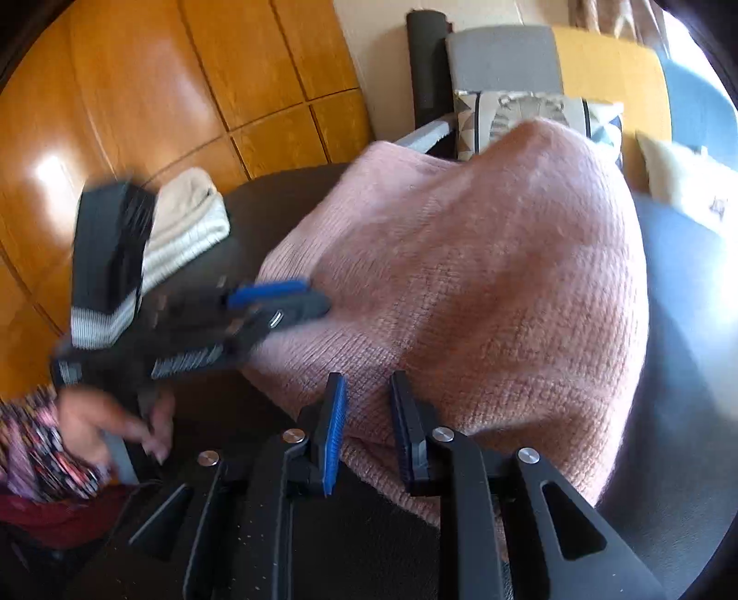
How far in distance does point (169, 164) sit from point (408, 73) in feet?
3.29

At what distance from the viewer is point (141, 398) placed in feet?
0.40

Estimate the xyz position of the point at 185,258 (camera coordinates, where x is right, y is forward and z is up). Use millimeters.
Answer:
(-301, 404, 81)

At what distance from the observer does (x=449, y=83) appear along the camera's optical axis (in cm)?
71.3

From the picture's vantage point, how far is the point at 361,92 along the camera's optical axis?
1.06 metres

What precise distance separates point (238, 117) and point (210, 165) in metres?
0.19

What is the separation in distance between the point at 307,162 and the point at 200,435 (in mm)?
1023

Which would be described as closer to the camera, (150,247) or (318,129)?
(150,247)

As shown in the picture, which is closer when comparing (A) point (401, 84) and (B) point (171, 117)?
(B) point (171, 117)

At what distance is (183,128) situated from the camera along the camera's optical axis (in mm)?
569

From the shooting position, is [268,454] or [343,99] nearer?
[268,454]

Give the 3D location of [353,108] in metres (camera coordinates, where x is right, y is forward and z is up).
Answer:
(-0.050, 1.051, 0.890)

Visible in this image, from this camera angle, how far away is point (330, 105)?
95.5 cm

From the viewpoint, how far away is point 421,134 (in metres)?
0.65

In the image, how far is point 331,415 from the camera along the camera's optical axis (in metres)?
0.08

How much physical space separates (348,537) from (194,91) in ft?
3.31

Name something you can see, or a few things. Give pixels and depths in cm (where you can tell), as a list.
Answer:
- tabletop (258,217)
- folded cream towel (189,226): 39.8 cm
- orange wooden wall (185,93)

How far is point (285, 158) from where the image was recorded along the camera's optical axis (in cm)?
89.0
